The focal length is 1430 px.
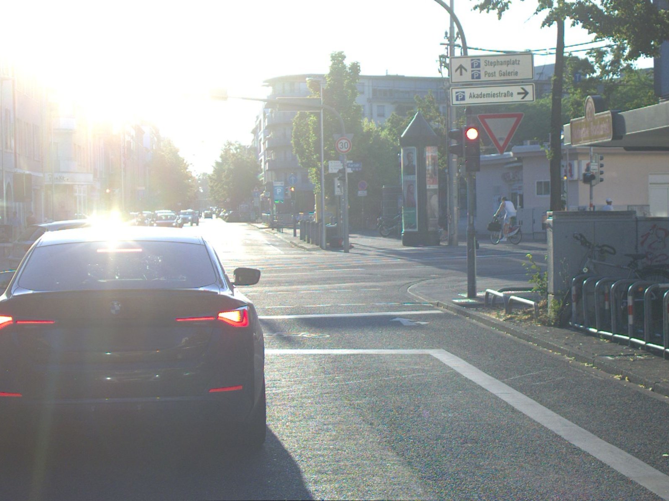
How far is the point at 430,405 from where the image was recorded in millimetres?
11723

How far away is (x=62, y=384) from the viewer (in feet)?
27.2

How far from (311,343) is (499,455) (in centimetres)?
767

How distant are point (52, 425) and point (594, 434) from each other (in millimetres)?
3936

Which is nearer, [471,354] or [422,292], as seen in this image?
[471,354]

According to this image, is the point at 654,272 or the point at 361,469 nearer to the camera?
the point at 361,469

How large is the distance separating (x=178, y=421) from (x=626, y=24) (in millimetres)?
12608

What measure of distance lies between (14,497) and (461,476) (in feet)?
8.50

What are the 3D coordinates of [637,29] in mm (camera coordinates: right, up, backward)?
(4134, 3012, -19637)

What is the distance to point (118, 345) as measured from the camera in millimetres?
8481

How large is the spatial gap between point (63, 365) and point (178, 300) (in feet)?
2.52

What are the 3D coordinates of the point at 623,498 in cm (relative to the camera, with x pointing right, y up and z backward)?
(159, -136, -789)

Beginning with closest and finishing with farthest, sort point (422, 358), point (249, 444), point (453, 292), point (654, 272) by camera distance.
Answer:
point (249, 444), point (422, 358), point (654, 272), point (453, 292)

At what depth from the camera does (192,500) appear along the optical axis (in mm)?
7689

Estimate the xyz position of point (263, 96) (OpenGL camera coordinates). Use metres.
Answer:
(-2.59, 5.57, -52.08)

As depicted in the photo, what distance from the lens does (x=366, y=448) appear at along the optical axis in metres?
9.41

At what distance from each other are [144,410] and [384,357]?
24.7ft

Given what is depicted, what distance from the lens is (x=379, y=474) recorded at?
8.46 meters

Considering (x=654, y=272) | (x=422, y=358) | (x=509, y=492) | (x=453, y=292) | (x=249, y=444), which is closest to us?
(x=509, y=492)

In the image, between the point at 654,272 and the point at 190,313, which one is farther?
the point at 654,272

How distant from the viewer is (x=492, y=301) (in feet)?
79.8

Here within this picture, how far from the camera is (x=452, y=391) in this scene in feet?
41.6

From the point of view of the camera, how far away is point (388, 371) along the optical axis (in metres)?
14.2
